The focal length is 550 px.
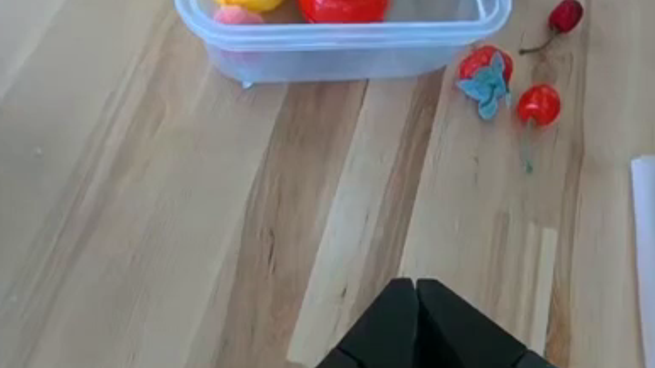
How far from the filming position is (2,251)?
0.862 ft

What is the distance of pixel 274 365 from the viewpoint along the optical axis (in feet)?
0.848

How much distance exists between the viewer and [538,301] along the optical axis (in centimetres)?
29.0

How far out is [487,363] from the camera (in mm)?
67

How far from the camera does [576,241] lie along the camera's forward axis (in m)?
0.308

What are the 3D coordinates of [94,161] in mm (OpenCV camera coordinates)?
(-116, -11, 286)

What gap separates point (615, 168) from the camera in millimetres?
332

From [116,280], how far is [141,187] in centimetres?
4.8

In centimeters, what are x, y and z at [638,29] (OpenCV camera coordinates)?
(22.5, -11.2, 38.3)

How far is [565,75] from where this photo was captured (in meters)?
0.356

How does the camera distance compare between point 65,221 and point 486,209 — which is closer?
point 65,221

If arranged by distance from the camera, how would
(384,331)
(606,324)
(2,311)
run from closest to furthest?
(384,331)
(2,311)
(606,324)

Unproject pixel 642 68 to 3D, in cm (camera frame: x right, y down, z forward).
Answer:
(22.0, -8.1, 36.9)

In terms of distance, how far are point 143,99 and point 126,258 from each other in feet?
0.288

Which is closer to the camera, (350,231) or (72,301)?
(72,301)

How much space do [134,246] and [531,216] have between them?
0.705 ft

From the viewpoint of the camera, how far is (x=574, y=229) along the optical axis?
31.1cm

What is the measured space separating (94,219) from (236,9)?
0.462 ft

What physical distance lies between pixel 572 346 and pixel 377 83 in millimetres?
186

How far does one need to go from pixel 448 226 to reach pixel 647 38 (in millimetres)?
224

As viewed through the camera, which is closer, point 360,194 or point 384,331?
point 384,331

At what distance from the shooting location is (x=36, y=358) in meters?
0.247

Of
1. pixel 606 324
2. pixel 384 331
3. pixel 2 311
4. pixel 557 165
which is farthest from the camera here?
pixel 557 165
